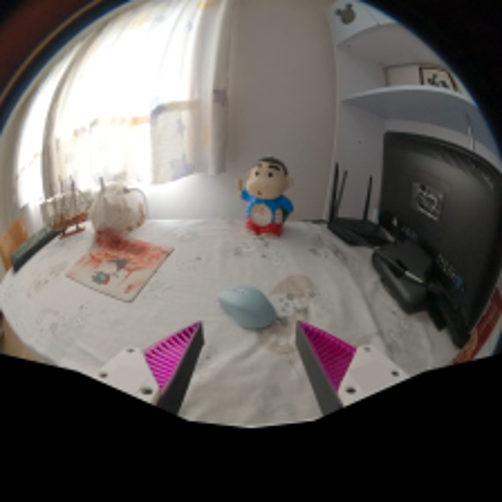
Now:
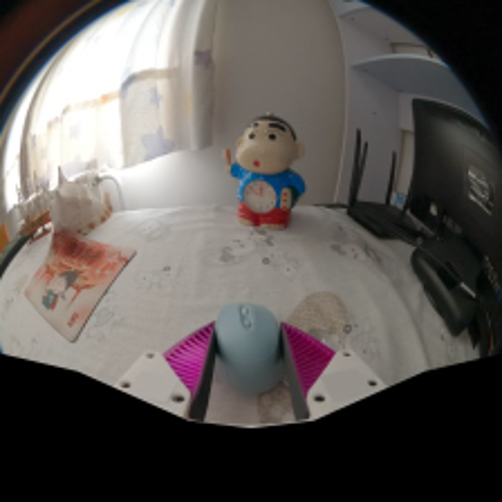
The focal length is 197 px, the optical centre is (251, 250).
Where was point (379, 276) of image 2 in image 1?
[342, 269]
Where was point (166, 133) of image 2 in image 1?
[189, 158]
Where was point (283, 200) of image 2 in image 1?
[277, 217]
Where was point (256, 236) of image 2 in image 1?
[257, 241]
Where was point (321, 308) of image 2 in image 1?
[296, 283]
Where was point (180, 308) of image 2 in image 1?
[210, 279]
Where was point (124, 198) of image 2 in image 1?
[149, 208]
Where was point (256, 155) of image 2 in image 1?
[259, 187]
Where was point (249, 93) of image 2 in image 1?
[256, 127]
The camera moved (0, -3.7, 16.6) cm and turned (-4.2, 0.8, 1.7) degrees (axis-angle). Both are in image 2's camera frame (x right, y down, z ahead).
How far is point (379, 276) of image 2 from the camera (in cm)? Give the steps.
In image 1: (342, 269)
Lens distortion: too large to triangulate
Estimated depth ~ 27.3 cm
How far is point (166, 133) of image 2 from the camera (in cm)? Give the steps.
In image 1: (189, 158)
Lens distortion: too large to triangulate
Estimated depth ~ 50.7 cm
